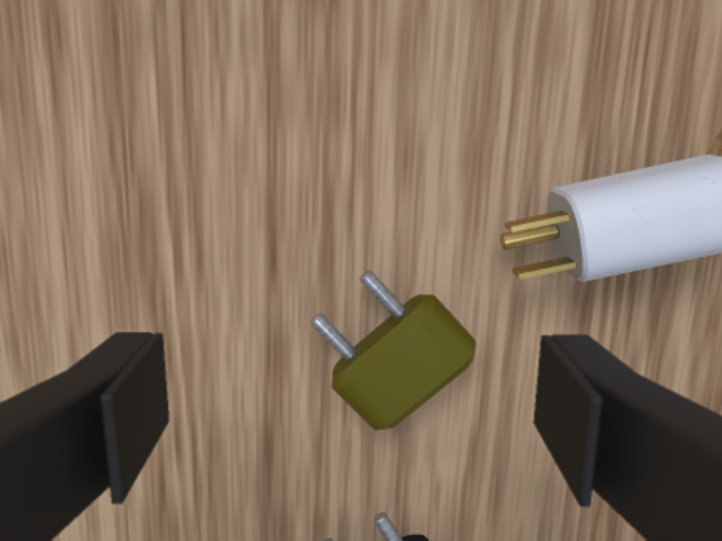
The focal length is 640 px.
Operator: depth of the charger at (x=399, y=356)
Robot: Approximately 0.178 metres.
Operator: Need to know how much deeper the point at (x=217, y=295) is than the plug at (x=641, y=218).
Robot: Around 0.033 metres deeper.
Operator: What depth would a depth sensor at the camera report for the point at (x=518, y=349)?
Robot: Around 0.196 metres.
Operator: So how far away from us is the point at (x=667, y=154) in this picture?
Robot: Looks like 0.182 metres.
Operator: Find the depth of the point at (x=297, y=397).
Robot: Around 0.199 metres.
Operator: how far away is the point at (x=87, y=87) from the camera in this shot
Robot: I'd say 0.175 metres.
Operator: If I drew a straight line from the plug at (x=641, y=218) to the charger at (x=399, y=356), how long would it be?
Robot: Somewhere around 0.071 metres.
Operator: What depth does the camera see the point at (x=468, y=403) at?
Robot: Estimated at 0.201 metres.
